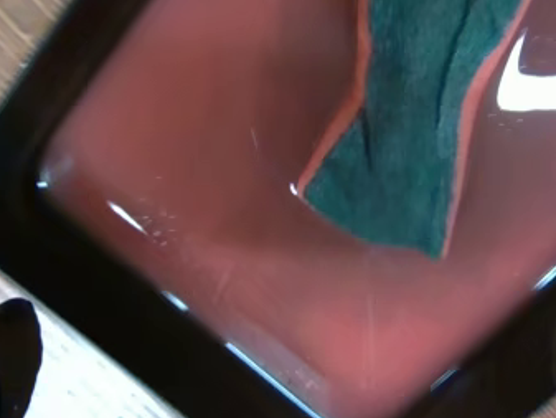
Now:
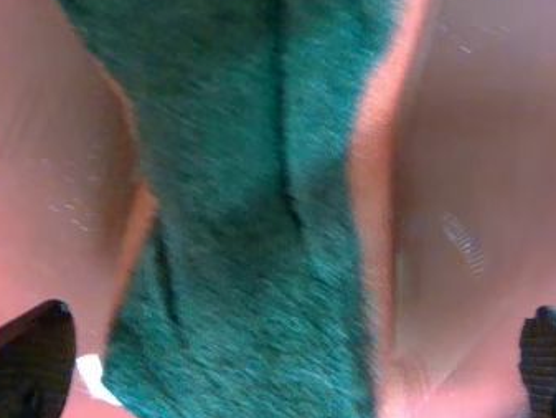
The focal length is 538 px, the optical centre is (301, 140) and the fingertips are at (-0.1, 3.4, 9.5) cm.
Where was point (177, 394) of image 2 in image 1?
[356, 196]
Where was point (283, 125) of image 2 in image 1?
[449, 65]
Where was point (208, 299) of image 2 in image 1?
[396, 133]
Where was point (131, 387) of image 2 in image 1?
[322, 191]
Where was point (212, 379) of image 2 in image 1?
[381, 184]
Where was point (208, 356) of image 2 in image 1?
[384, 171]
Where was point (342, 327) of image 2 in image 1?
[442, 181]
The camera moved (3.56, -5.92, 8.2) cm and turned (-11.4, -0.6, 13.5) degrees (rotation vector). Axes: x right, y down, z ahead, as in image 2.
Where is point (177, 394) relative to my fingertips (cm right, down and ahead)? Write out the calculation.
Same point in image 1: (356, 196)
Lens distortion: small
Without the rotation = (356, 196) rotated by (11.4, 0.6, -13.5) degrees = (361, 74)
Disparity in y = 74 − 394 = -320 px
Pixels from centre = 74 − 140 = -66 px
Depth = (focal length × move down − pixels from centre × move ahead) / disparity = (538 × (-5.92) − (-66) × 8.2) / (-320) = (-3184.96 − (-541.2)) / (-320) = -2643.76 / (-320) = 8.3 cm
Right of the camera = (x − centre x) × depth / focal length = (177 − 301) × 8.3 / 538 = -1.9 cm
Down from the camera = (y − centre y) × depth / focal length = (394 − 140) × 8.3 / 538 = 3.9 cm
From the fingertips = (right, down, depth) − fingertips = (-1.9, 3.9, 8.3) − (-0.1, 3.4, 9.5) = (-1.8, 0.5, -1.2) cm
If I closed now, would that point be between the fingertips? yes
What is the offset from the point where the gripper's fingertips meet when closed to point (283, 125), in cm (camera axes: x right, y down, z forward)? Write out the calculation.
Same point in image 1: (449, 65)
Lens distortion: small
Without the rotation = (449, 65) rotated by (11.4, 0.6, -13.5) degrees = (428, -84)
Disparity in y = -84 − 125 = -209 px
Pixels from centre = -84 − 140 = -224 px
Depth = (focal length × move down − pixels from centre × move ahead) / disparity = (538 × (-5.92) − (-224) × 8.2) / (-209) = (-3184.96 − (-1836.8)) / (-209) = -1348.16 / (-209) = 6.5 cm
Right of the camera = (x − centre x) × depth / focal length = (283 − 301) × 6.5 / 538 = -0.2 cm
Down from the camera = (y − centre y) × depth / focal length = (125 − 140) × 6.5 / 538 = -0.2 cm
From the fingertips = (right, down, depth) − fingertips = (-0.2, -0.2, 6.5) − (-0.1, 3.4, 9.5) = (-0.1, -3.6, -3.0) cm
If I closed now, would that point be between the fingertips? no
